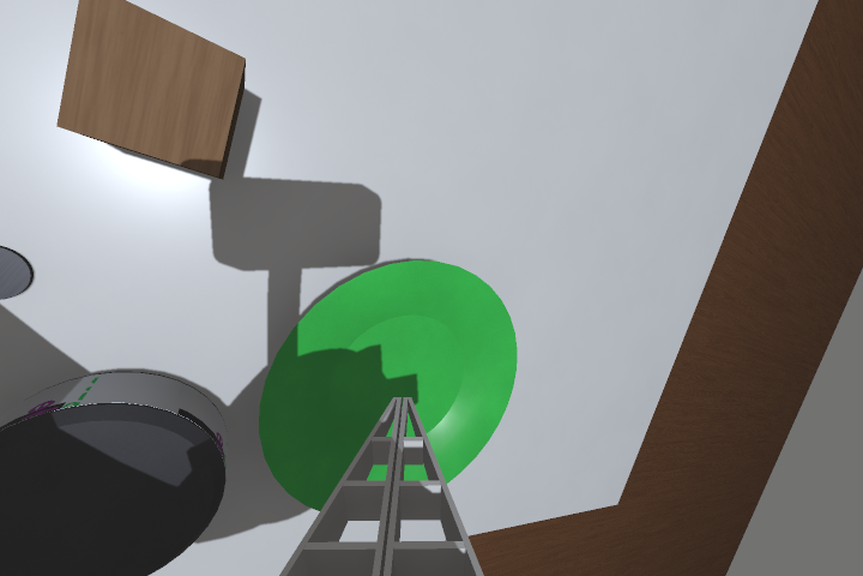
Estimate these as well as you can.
What's the planar correction from the current tool axis to the can? I need it in m. A rough figure will do. Answer in a sentence. Answer: Along its own axes, the gripper should go toward the can by 0.11 metres left and 0.02 metres down.
What's the planar correction from the current tool axis to the point at <301, 451>? I need it in m. A rough figure will do. Answer in a sentence. Answer: Along its own axes, the gripper should go toward the point at <301, 451> by 0.06 metres left and 0.06 metres down.
What's the planar correction from the current tool axis to the point at <579, 220>? I need it in m. A rough figure will do. Answer in a sentence. Answer: Along its own axes, the gripper should go toward the point at <579, 220> by 0.12 metres right and 0.03 metres up.
What's the planar correction from the current tool axis to the cube? I need it in m. A rough figure will do. Answer in a sentence. Answer: Along its own axes, the gripper should go toward the cube by 0.07 metres left and 0.11 metres up.
Is the plate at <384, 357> less than 0.05 metres from the gripper's fingertips? Return a boolean. Answer: false
